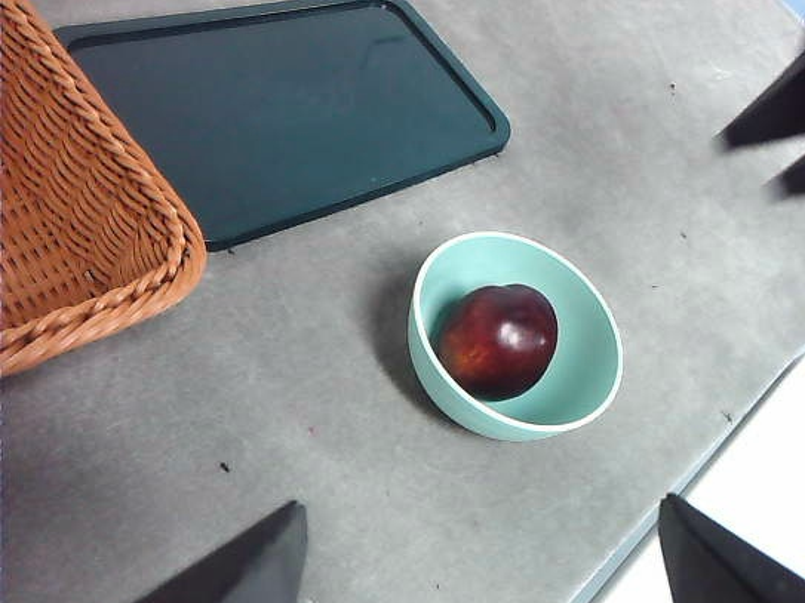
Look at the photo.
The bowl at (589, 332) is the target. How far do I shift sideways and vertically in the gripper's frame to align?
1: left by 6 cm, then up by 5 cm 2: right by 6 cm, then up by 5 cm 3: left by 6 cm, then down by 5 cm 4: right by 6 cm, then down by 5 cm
4
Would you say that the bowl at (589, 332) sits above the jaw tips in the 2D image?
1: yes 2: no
1
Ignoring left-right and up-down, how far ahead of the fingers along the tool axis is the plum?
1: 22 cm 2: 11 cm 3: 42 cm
1
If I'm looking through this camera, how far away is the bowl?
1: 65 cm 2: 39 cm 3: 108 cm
2
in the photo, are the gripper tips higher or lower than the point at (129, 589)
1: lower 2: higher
2
